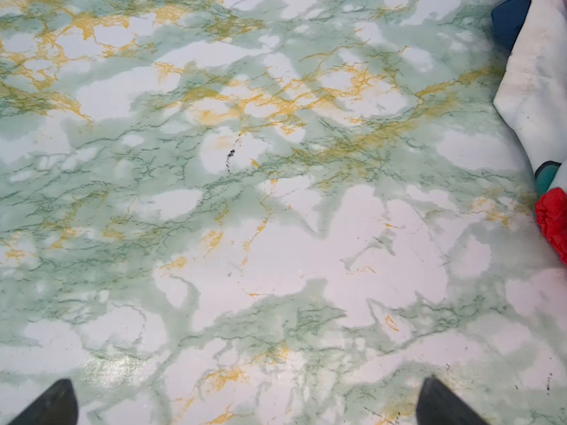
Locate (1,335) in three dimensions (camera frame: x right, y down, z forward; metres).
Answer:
(-0.196, 0.079, 0.234)

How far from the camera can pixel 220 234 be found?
0.284 metres

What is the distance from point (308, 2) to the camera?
0.377 m

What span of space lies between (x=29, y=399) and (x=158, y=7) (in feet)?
1.094

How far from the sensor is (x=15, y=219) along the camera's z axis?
258 mm

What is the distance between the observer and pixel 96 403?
0.769 ft

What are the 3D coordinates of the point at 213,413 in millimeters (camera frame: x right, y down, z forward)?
(-48, 125, 246)

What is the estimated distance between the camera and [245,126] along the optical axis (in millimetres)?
318

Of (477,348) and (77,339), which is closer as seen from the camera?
(77,339)

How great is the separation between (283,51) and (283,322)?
0.238 m

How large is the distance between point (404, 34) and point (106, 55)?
0.299m

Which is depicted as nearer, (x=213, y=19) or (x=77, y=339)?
(x=77, y=339)

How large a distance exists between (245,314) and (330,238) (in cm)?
8.8

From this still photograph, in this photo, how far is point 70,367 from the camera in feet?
0.779

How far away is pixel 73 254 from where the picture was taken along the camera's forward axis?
0.259 meters

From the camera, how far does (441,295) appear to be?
0.300 metres

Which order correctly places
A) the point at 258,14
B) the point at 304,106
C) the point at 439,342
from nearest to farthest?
the point at 439,342, the point at 304,106, the point at 258,14

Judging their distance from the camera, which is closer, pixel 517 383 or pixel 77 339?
pixel 77 339

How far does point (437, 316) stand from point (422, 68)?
0.223 meters

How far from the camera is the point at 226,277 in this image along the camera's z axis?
0.275 m

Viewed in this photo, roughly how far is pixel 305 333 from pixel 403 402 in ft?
0.257

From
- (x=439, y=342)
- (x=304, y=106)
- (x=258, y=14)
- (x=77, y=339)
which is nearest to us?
(x=77, y=339)

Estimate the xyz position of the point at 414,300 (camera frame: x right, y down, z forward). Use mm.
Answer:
(98, 62, 295)
